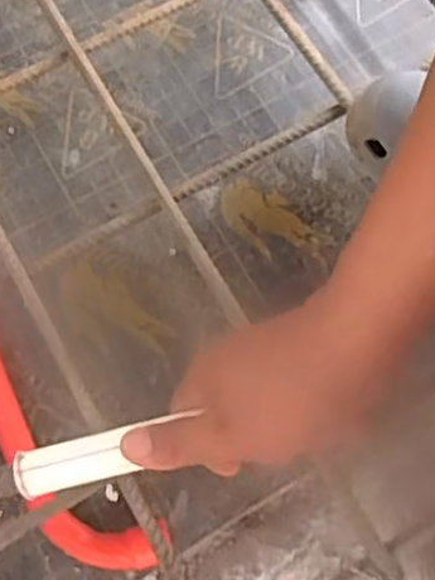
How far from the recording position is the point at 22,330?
65.7cm

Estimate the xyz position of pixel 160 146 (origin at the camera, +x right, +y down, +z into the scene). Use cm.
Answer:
(-5.4, -13.7, 70.4)

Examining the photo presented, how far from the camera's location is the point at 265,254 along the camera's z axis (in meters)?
0.699

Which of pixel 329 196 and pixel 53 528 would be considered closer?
pixel 53 528

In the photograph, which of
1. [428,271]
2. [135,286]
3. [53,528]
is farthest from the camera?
[135,286]

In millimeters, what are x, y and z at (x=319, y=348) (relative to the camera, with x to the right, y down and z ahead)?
(48, 26, 381)

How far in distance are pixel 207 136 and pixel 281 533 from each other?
353 millimetres

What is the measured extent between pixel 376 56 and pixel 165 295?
32.3cm

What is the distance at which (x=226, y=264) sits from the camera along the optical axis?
691mm

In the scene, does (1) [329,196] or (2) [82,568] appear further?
(1) [329,196]

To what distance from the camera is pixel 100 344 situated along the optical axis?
0.666 metres

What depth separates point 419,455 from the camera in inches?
27.62

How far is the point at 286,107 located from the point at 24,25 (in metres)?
0.274

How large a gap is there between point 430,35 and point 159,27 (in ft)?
0.875

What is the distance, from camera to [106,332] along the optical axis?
0.670 meters

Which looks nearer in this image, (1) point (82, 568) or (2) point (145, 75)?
(1) point (82, 568)

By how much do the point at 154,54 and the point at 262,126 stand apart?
0.427 ft

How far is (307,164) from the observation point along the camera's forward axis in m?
0.715

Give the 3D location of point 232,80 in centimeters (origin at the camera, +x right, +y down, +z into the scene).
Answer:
(1.5, -20.8, 73.5)

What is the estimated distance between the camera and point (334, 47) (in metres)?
0.754

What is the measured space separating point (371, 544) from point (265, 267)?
0.239 m

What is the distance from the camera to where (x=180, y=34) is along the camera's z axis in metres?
0.737

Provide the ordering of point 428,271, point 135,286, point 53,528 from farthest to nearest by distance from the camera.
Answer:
point 135,286 > point 53,528 > point 428,271
